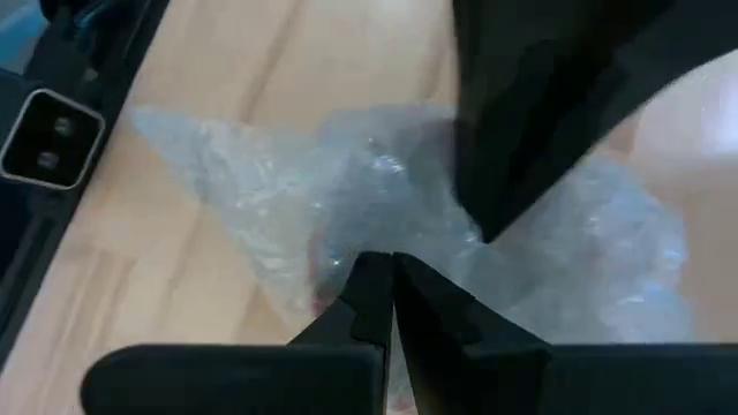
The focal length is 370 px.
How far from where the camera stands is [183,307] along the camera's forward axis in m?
0.158

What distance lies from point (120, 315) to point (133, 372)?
0.154 m

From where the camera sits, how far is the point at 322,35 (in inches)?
6.84

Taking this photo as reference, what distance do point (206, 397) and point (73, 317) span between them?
167 mm

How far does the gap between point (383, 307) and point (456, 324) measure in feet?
0.046

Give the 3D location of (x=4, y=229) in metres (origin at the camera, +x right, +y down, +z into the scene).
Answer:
(-0.150, 0.009, 0.152)

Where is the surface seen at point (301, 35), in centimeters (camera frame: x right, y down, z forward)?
(-3.2, -8.1, 17.3)

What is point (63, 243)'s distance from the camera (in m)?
0.158

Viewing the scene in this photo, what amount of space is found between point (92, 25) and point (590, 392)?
0.215 m

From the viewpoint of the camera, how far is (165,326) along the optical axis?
159 mm

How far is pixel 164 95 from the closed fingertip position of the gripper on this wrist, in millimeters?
136

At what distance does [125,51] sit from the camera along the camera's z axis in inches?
6.47

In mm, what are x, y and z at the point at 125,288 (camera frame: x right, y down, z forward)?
(-105, 34, 160)

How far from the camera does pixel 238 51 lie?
0.170 metres

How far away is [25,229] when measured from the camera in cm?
15.4

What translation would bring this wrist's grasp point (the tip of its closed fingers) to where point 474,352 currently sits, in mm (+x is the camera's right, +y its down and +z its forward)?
(5, 2, -55)

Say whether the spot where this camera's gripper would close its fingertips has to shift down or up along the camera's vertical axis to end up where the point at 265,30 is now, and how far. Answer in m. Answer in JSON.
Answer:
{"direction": "up", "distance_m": 0.101}

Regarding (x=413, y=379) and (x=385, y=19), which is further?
(x=385, y=19)

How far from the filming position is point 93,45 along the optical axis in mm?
163

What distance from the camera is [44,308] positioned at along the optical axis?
0.513 ft

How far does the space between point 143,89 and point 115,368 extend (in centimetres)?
16.7

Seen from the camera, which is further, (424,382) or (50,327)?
(50,327)

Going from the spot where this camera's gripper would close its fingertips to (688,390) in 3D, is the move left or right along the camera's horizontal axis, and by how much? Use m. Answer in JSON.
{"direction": "right", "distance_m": 0.021}

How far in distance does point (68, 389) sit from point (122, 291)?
45 millimetres

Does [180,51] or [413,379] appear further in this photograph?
[180,51]
